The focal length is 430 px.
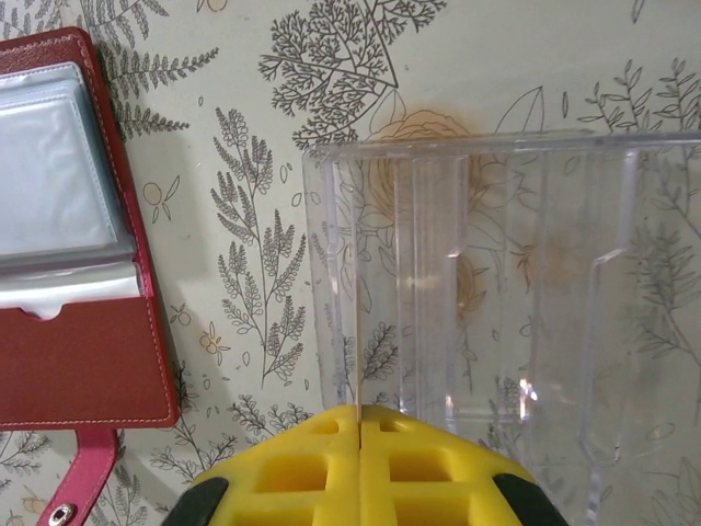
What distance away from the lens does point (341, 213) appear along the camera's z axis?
0.156 metres

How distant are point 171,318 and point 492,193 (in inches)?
5.38

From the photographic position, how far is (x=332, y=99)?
0.146 metres

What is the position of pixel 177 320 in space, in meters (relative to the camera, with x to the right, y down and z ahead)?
(-0.074, 0.024, 0.179)

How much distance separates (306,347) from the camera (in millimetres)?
173

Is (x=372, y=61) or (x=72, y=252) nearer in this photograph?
(x=372, y=61)

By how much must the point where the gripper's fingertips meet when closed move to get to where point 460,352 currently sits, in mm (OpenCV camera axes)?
(39, -2, 69)

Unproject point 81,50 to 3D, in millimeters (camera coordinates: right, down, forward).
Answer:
(-96, -75, 149)

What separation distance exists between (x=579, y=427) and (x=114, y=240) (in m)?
0.191

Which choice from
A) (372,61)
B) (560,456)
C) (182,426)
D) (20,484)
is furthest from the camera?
(20,484)

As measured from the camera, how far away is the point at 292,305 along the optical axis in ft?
0.553

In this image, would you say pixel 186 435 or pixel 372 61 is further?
pixel 186 435

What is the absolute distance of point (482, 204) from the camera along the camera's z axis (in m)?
0.147

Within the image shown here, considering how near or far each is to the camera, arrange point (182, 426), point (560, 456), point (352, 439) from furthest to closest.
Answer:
1. point (182, 426)
2. point (560, 456)
3. point (352, 439)

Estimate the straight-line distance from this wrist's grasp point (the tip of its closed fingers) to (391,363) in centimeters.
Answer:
7.6

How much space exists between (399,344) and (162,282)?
100 millimetres

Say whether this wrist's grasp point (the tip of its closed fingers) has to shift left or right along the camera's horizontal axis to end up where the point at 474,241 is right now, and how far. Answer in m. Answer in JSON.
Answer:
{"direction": "right", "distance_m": 0.041}

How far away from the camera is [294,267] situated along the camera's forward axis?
0.539ft

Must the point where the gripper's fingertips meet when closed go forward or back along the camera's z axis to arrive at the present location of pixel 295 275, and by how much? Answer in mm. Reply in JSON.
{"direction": "forward", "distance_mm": 72}

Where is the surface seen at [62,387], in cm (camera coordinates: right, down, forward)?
(-12.9, 5.5, 18.7)

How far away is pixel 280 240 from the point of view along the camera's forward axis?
162 millimetres

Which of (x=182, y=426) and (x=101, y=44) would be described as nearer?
(x=101, y=44)

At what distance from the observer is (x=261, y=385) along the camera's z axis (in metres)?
0.181

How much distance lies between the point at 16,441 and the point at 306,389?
0.518 feet

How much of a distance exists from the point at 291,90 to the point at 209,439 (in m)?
0.153

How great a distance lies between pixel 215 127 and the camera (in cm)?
15.5

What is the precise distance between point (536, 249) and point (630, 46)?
0.221 ft
